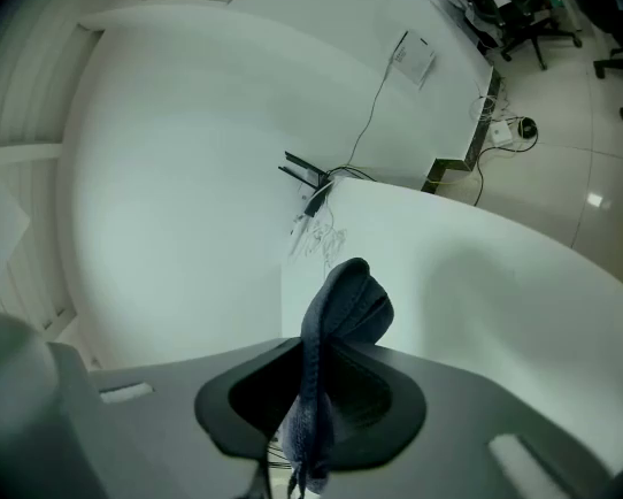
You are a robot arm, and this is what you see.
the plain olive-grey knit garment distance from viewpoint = Not found
